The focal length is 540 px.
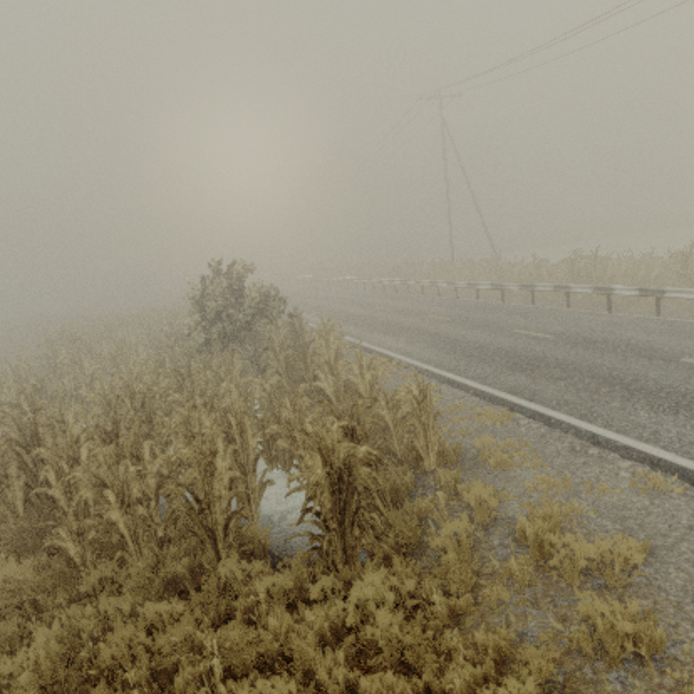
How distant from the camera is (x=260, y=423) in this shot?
32.0 ft

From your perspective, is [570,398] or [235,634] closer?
[235,634]

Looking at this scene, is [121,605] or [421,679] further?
[121,605]

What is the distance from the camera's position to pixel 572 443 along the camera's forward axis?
8.21m

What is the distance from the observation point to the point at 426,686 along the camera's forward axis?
4365 millimetres

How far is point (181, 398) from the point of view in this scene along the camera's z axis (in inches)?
388

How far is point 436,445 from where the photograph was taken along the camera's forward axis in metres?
8.01

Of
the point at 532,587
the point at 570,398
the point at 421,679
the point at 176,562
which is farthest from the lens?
the point at 570,398

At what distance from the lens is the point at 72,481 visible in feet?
24.5

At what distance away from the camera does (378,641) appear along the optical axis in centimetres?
482

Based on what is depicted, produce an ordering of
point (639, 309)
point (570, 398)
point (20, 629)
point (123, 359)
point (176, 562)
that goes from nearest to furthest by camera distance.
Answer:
point (20, 629)
point (176, 562)
point (570, 398)
point (123, 359)
point (639, 309)

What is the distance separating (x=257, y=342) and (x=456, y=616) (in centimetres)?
1241

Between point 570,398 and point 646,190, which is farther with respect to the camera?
point 646,190

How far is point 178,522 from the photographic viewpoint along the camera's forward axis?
23.5ft

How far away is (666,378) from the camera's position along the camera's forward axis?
9.77 metres

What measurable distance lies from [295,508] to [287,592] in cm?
265

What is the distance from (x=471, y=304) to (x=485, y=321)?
16.6 feet

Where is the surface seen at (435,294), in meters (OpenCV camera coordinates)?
(5.06, -2.88, 30.72)

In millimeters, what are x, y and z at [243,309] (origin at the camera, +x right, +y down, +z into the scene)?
(-2945, -1013, 15886)

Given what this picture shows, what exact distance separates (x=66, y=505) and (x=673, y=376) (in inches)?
410

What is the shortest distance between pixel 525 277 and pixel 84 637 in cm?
2325
